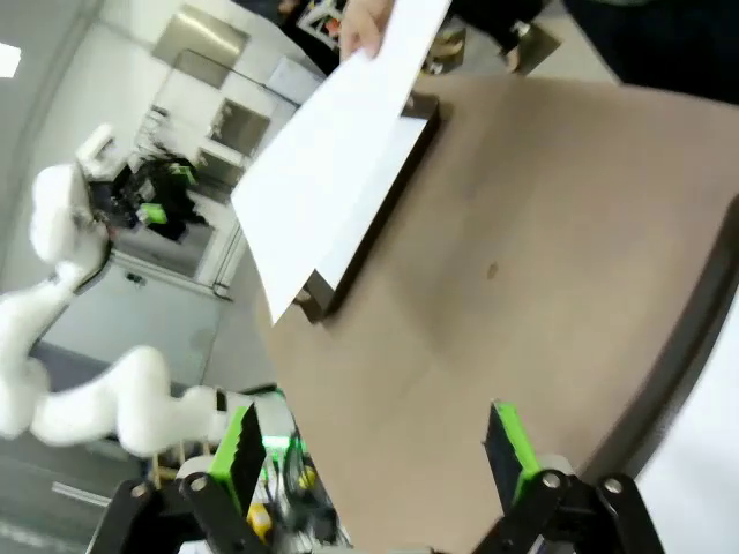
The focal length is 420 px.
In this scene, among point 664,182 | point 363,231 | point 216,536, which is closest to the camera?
point 216,536

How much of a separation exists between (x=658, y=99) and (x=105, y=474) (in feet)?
12.518

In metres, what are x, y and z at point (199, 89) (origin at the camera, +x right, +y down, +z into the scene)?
(-1.729, -1.986, 3.554)

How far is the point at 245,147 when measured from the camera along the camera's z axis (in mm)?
3987

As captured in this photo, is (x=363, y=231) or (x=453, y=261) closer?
(x=453, y=261)

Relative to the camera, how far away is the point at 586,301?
317 millimetres

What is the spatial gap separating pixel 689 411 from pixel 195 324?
4.843 meters

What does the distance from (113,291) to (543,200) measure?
466.9 centimetres

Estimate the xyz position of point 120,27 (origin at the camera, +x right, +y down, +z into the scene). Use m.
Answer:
(-2.479, -2.575, 2.950)

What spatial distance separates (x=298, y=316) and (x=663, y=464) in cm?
62.7

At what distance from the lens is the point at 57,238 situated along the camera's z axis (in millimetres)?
572

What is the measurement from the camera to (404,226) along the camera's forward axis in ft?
1.853

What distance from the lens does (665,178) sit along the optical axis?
0.280m

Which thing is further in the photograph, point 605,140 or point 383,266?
point 383,266

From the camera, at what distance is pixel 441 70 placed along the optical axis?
221.9 centimetres

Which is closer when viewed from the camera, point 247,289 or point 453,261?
point 453,261

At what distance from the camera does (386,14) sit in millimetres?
384

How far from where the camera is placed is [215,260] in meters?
4.444

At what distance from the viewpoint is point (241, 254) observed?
452.3 centimetres

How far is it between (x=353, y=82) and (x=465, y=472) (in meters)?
0.394

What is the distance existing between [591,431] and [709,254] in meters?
0.157

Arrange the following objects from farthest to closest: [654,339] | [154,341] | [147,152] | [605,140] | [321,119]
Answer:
[154,341] → [147,152] → [321,119] → [605,140] → [654,339]

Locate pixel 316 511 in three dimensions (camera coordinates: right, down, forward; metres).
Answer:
(-0.105, 0.415, 0.696)
